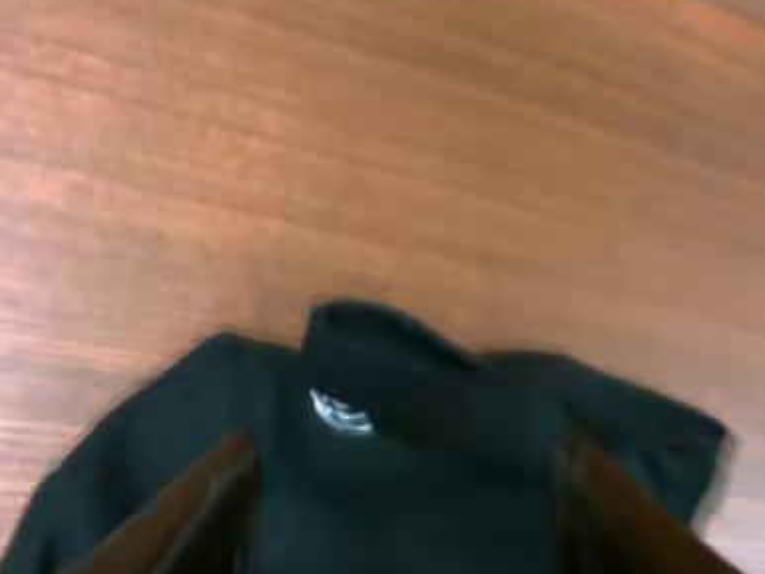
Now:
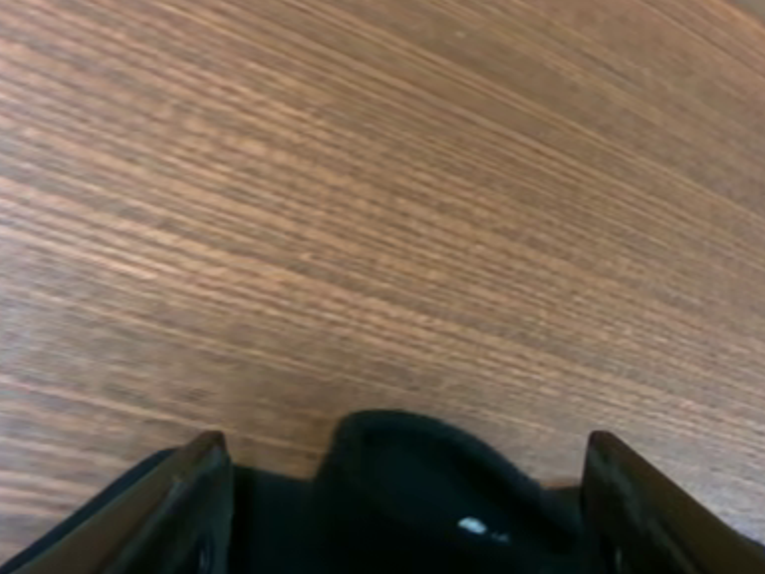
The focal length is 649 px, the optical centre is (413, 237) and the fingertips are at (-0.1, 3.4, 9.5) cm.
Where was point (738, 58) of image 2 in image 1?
[644, 21]
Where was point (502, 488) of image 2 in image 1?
[433, 345]
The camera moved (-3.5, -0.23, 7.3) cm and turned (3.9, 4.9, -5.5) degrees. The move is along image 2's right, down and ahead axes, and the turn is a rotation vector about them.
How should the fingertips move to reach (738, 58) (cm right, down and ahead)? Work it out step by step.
In image 1: (644, 21)
Lens distortion: small
Corrected for the turn = (644, 21) rotated by (-3.9, -4.9, 5.5) degrees = (596, 93)
Shift in x = 596 - 738 = -142 px
Pixels from centre = 596 - 413 = 183 px
Depth = (focal length * move right - pixels from centre * move ahead) / shift = (649 * (-3.5) - 183 * 7.3) / (-142) = (-2271.5 - 1335.9) / (-142) = -3607.4 / (-142) = 25.4 cm
Right of the camera = (x - centre x) * depth / focal length = (738 - 413) * 25.4 / 649 = 12.7 cm
Down from the camera = (y - centre y) * depth / focal length = (58 - 237) * 25.4 / 649 = -7.0 cm
From the fingertips = (right, down, depth) - fingertips = (12.7, -7.0, 25.4) - (-0.1, 3.4, 9.5) = (12.8, -10.4, 15.9) cm
Between the fingers? no
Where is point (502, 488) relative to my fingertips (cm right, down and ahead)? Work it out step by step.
In image 1: (433, 345)
Lens distortion: small
Corrected for the turn = (433, 345) rotated by (-3.9, -4.9, 5.5) degrees = (365, 390)
Shift in x = 365 - 502 = -137 px
Pixels from centre = 365 - 413 = -48 px
Depth = (focal length * move right - pixels from centre * move ahead) / shift = (649 * (-3.5) - (-48) * 7.3) / (-137) = (-2271.5 - (-350.4)) / (-137) = -1921.1 / (-137) = 14.0 cm
Right of the camera = (x - centre x) * depth / focal length = (502 - 413) * 14.0 / 649 = 1.9 cm
Down from the camera = (y - centre y) * depth / focal length = (488 - 237) * 14.0 / 649 = 5.4 cm
From the fingertips = (right, down, depth) - fingertips = (1.9, 5.4, 14.0) - (-0.1, 3.4, 9.5) = (2.0, 2.0, 4.5) cm
Between the fingers? no
